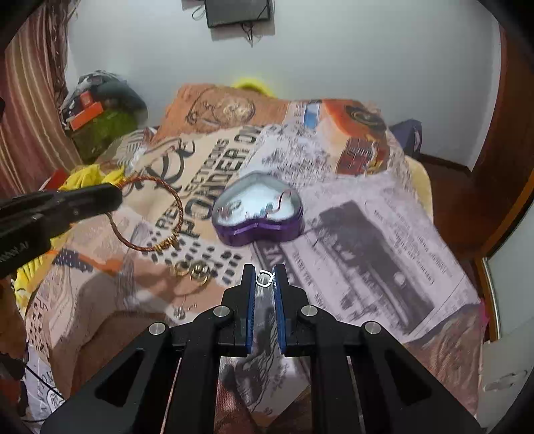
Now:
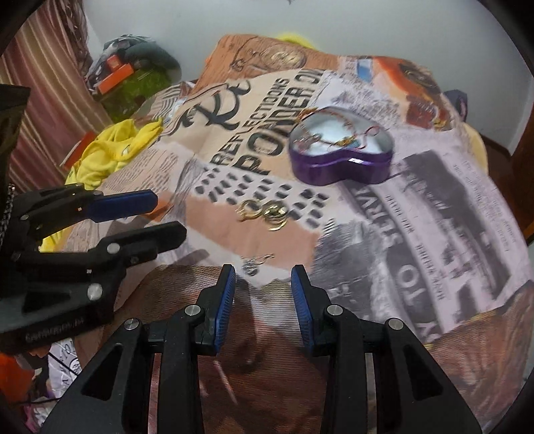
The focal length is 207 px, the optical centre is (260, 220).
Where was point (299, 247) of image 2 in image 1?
[215, 299]
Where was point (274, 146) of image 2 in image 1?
[207, 210]
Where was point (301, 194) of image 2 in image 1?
[221, 255]
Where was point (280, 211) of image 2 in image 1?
[203, 270]
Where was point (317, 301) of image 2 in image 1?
on the gripper
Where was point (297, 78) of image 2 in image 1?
[236, 139]
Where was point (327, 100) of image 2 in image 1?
[257, 162]
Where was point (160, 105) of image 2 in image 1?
[125, 149]
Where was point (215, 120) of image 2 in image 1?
[162, 184]
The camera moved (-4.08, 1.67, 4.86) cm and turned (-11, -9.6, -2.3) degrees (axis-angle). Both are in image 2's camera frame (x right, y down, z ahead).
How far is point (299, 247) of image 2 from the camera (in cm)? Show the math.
Same point in image 1: (215, 299)
Lens distortion: too large to triangulate
Depth ≈ 14.5 cm
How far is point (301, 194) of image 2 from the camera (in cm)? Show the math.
Same point in image 1: (221, 255)
Lens distortion: small
With the camera's turn undone = (221, 255) rotated by (11, 9.6, 2.3) degrees = (256, 214)
Disparity in x = 256 - 301 = -45 px
Pixels from centre = 256 - 260 = -4 px
Depth = (focal length × move right - pixels from centre × move ahead) / disparity = (207 × (-4.08) - (-4) × 4.86) / (-45) = (-844.56 - (-19.44)) / (-45) = -825.12 / (-45) = 18.3 cm
